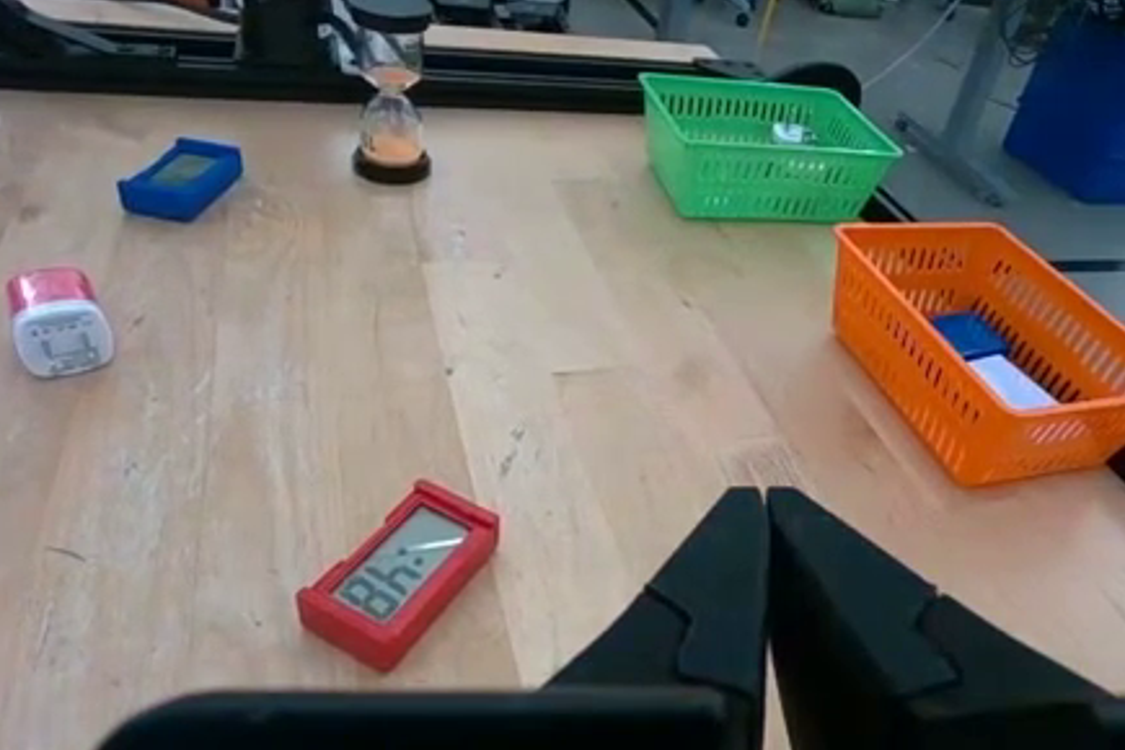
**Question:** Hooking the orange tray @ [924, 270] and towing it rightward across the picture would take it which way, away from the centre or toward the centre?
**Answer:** away from the centre

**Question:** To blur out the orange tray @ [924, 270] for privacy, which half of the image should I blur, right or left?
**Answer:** right

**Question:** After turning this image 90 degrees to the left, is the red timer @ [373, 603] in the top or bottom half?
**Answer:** bottom

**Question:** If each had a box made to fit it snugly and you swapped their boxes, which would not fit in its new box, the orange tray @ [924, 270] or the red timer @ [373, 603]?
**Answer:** the orange tray

